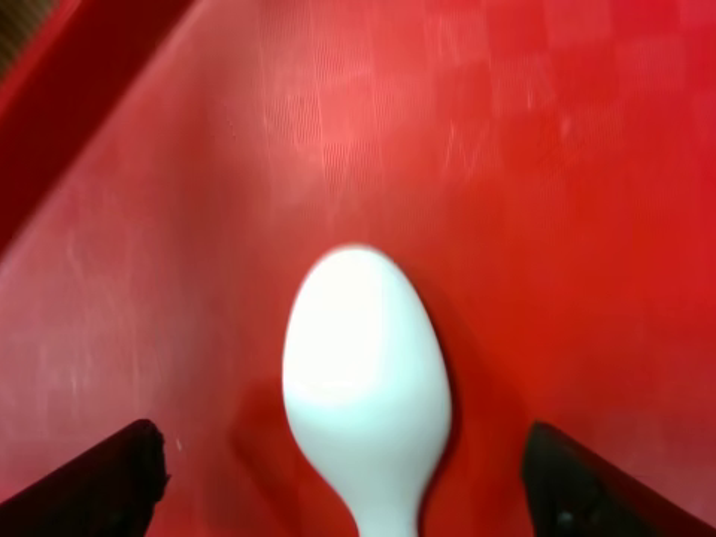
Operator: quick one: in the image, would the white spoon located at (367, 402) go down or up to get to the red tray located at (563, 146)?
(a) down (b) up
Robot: (b) up
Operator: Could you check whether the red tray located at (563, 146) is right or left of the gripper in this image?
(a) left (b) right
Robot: (b) right
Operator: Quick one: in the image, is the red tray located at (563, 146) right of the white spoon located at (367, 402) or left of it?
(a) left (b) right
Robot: (b) right
